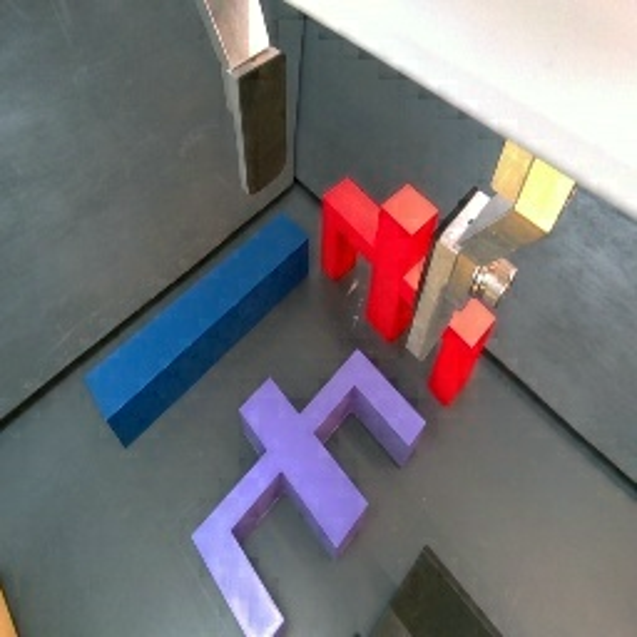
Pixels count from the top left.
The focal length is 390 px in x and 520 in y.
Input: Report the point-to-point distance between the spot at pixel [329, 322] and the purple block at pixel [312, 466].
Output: Estimated: 4.7 inches.
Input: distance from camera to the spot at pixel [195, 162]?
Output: Somewhere near 14.7 inches.
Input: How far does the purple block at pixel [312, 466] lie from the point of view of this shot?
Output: The purple block at pixel [312, 466] sits about 10.4 inches away.
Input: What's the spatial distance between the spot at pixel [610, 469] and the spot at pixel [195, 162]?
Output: Just about 15.8 inches.
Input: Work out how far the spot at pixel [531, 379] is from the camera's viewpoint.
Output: The depth is 12.5 inches.
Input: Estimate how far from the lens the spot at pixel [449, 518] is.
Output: 10.9 inches.
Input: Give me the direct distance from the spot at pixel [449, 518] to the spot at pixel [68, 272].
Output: The distance is about 13.1 inches.
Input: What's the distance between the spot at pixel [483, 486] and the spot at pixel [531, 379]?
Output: approx 3.2 inches
